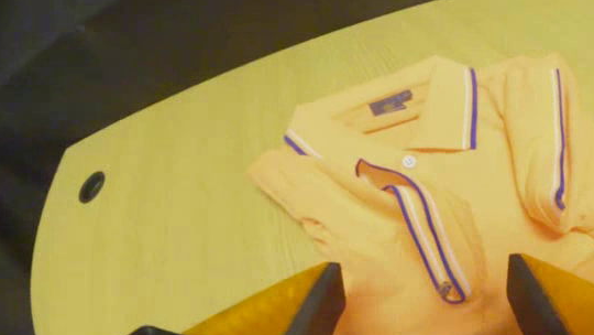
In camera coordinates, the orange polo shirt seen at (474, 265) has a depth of 16.0 centimeters.
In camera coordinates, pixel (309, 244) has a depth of 25.4 centimeters.
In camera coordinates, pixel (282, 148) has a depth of 34.4 centimeters.
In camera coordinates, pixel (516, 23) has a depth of 32.7 centimeters.
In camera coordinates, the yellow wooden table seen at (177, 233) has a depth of 32.2 centimeters.
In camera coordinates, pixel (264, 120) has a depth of 38.8 centimeters.
